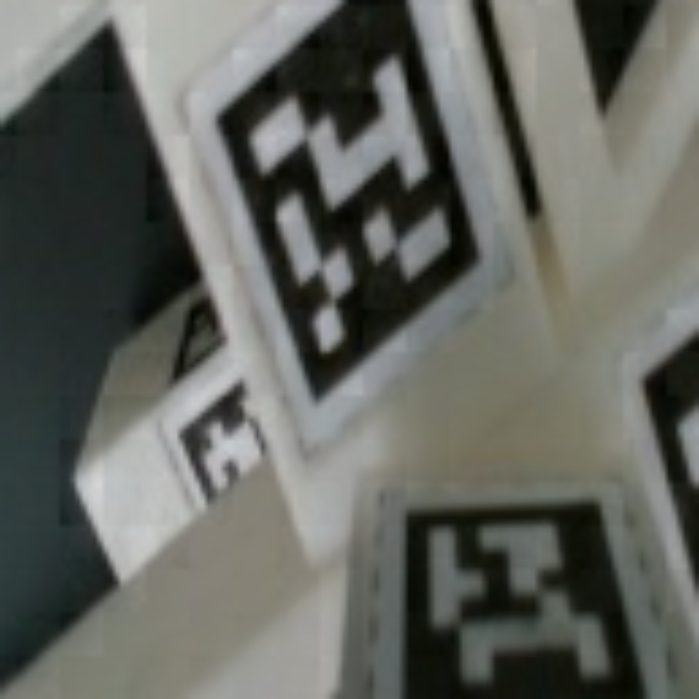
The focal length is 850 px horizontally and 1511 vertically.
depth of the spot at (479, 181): 0.088 meters
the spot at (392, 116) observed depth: 0.087 meters
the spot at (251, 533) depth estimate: 0.112 meters
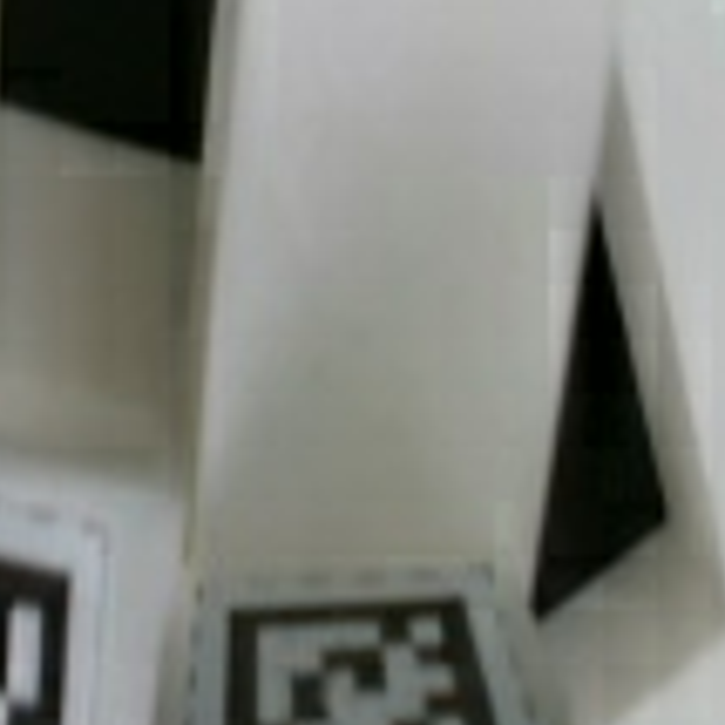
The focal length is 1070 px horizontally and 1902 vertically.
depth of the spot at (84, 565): 0.097 meters
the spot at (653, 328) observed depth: 0.184 meters
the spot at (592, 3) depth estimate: 0.095 meters
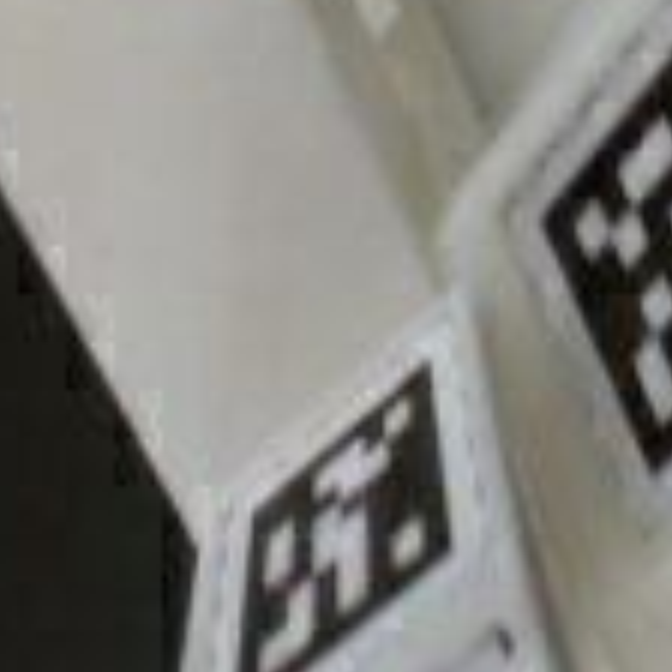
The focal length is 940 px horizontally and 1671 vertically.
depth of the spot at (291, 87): 0.090 meters
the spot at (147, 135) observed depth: 0.091 meters
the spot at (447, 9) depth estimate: 0.189 meters
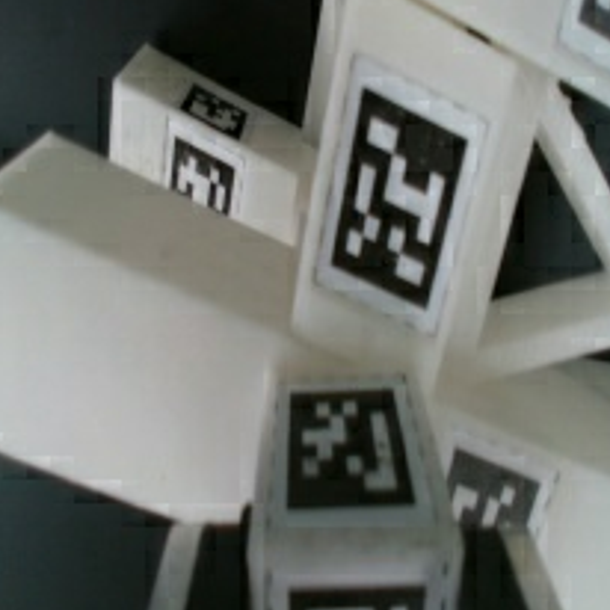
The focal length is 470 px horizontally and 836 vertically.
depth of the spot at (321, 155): 0.083 meters
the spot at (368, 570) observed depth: 0.063 meters
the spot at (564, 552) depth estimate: 0.103 meters
